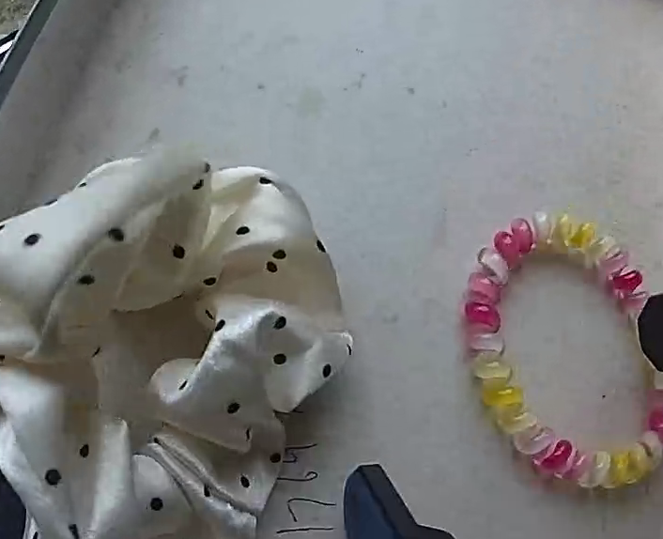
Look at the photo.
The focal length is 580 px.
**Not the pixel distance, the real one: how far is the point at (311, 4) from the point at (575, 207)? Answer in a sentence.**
The 3D distance between the point at (311, 4) and the point at (575, 207) comes to 10.2 cm.

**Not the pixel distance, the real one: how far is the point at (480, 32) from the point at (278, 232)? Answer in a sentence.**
The 3D distance between the point at (480, 32) and the point at (278, 232) comes to 11.4 cm.

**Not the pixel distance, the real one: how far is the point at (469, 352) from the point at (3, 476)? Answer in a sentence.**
The 3D distance between the point at (469, 352) and the point at (3, 476) comes to 11.1 cm.

